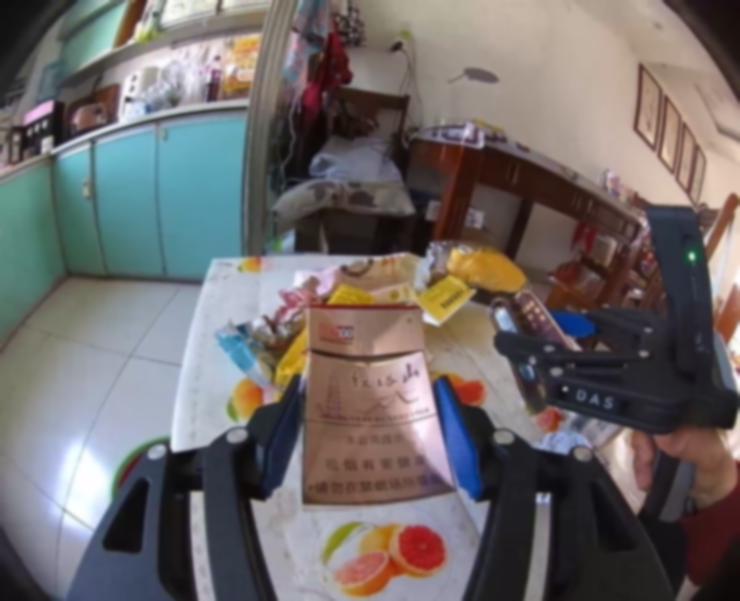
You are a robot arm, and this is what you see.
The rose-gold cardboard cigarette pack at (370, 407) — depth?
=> 10.6 cm
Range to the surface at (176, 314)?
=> 92.4 cm
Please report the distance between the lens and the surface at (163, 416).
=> 58.6 cm
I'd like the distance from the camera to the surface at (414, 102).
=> 117.2 cm
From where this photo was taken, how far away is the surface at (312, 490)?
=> 7.9 cm
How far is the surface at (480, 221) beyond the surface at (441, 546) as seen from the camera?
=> 114.5 cm
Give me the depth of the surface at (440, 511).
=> 16.5 cm
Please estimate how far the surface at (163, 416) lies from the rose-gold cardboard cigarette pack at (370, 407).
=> 78.1 cm
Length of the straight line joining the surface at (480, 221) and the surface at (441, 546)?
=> 138.7 cm
